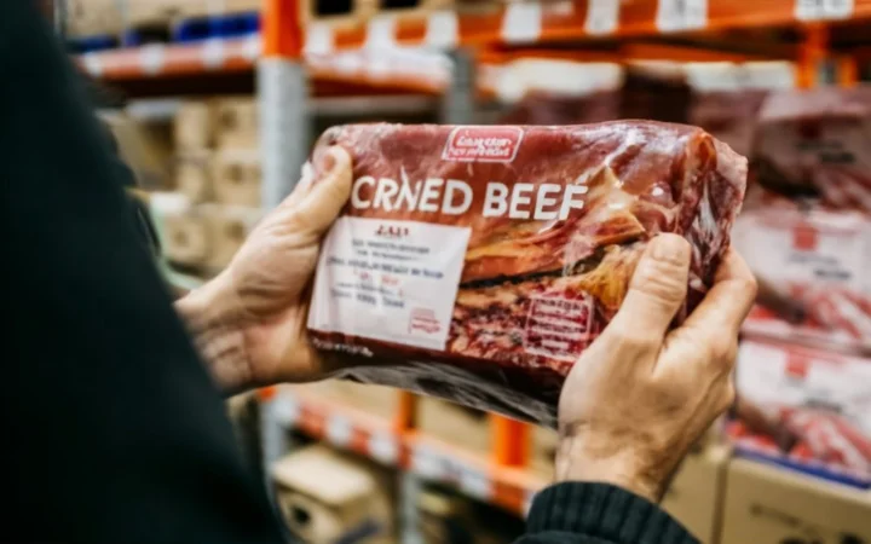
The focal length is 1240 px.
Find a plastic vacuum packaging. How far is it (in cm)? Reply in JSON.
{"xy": [507, 248], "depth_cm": 70.7}
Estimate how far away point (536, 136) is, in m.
0.707
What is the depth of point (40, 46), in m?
0.513
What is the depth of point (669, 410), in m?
0.662
